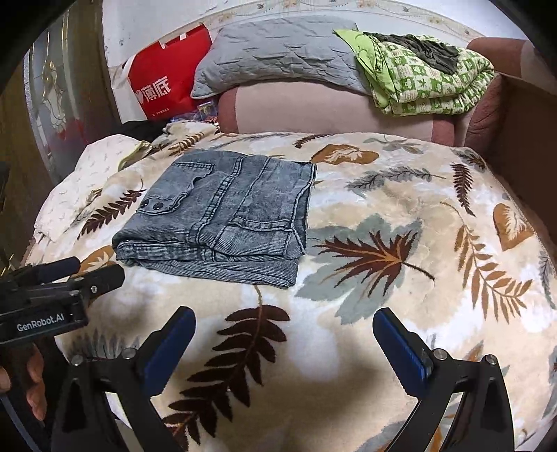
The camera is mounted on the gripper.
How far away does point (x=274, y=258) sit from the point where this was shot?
Around 0.190 m

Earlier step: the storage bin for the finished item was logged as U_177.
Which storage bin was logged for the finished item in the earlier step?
The storage bin was logged as U_177.

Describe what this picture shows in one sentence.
A folded pair of blue jeans lies on a leaf-patterned bed cover, with pillows and other fabrics behind it and black gripper fingers in the foreground.

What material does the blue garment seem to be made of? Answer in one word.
Denim

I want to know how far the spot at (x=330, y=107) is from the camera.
Around 0.511 m

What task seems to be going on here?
Folding clothes

